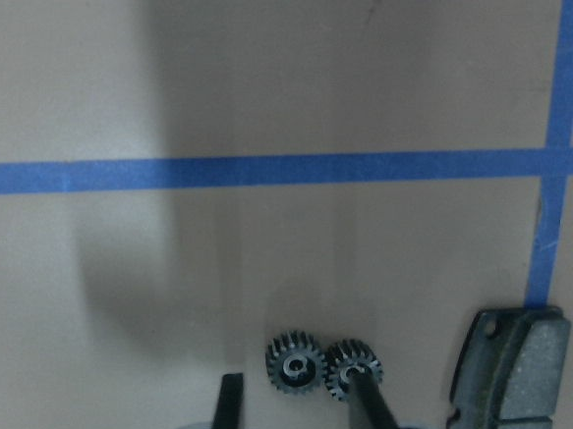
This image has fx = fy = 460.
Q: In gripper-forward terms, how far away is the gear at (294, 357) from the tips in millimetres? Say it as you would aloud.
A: Twenty-three millimetres.
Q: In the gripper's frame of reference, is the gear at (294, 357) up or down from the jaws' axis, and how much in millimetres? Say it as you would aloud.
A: Up by seven millimetres.
